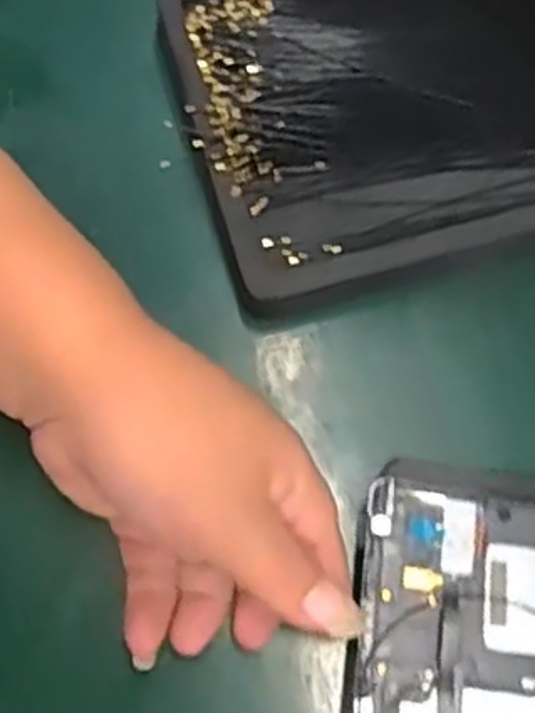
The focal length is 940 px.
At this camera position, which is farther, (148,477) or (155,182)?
(155,182)

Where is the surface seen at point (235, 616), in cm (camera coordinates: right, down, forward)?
(-1.1, 8.4, 31.8)

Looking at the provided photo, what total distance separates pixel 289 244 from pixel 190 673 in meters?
0.157

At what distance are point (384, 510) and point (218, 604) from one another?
2.44 inches

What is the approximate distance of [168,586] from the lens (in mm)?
316

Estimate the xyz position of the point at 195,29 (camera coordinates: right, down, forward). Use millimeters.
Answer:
(-30, -138, 383)

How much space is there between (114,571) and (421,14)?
0.261m

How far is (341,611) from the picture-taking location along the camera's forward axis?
295 millimetres

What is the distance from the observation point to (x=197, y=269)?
0.357 m

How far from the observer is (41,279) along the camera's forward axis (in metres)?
0.278

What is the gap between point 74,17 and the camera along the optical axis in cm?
41.1

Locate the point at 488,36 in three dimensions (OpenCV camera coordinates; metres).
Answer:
(0.095, -0.138, 0.395)

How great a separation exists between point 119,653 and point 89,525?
4.4cm

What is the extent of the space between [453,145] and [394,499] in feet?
0.490

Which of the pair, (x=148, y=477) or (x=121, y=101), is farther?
(x=121, y=101)

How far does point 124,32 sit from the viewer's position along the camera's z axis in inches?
15.62

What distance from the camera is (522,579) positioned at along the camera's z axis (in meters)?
0.311

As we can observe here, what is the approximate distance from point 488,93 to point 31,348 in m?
0.222

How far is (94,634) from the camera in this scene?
329mm

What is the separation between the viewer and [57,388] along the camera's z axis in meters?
0.279
